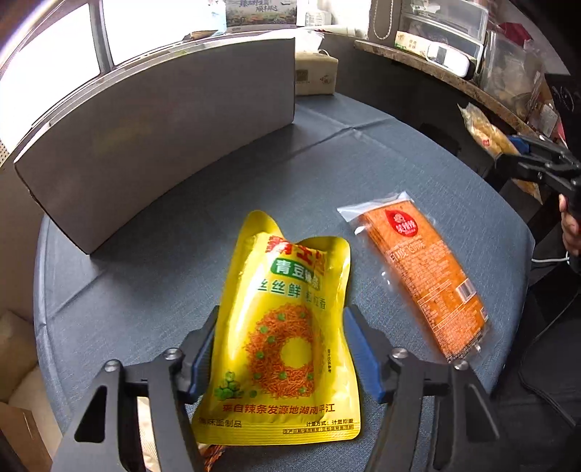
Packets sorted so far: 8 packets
Which one is closer to the lens, the yellow pouch at pixel [283, 337] or pixel [269, 176], in this image? The closer one is the yellow pouch at pixel [283, 337].
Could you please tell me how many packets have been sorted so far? So far, 8 packets have been sorted.
camera to the orange pack at pixel [429, 275] distance pls I'd say 125 millimetres.
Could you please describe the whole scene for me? A dark gripper reaches over a dark blue-grey surface with a curved edge, where several snack packets lie near a large, light-coloured box. In the background there are clear plastic containers and other items on a ledge, and another dark gripper is visible at the right with a packet near it.
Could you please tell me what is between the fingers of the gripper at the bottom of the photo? A shiny yellow snack pouch
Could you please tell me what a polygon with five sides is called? A pentagon
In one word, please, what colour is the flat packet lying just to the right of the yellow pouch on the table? Orange
Tell me how far into the scene the desk at pixel [363, 163] sits, measured from the camera. Maybe 212 millimetres.
